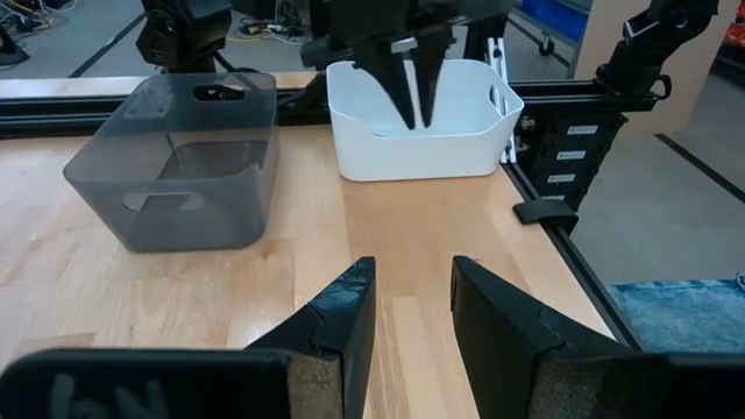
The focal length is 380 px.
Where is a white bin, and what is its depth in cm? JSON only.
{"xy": [454, 149], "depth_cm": 38.6}
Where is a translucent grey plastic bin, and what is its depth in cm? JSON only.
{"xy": [171, 170], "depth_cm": 41.0}
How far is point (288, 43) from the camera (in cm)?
308.4
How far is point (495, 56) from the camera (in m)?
0.454
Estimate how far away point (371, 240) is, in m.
0.345
